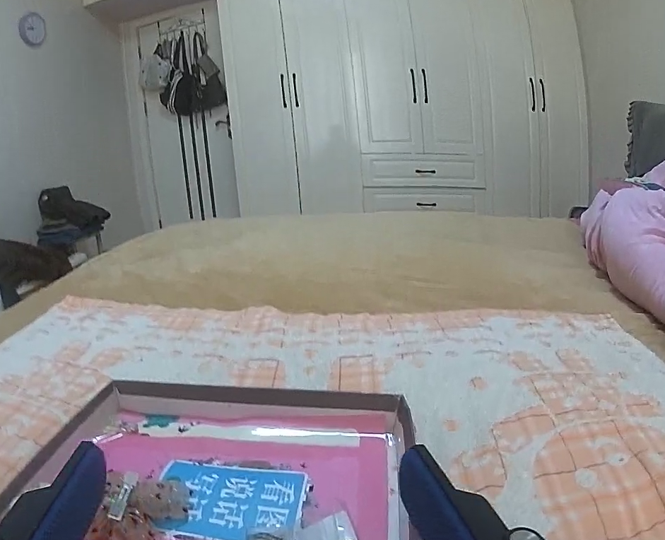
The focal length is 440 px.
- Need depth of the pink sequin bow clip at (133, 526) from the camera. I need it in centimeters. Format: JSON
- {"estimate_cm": 23.7}
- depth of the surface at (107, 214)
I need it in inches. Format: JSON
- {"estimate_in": 90.0}
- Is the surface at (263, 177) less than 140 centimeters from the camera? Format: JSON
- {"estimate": false}
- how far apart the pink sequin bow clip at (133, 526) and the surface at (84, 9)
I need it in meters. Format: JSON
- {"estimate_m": 3.434}
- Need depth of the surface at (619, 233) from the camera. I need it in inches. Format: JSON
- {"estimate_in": 29.7}
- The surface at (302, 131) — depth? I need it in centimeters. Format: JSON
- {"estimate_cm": 264.5}
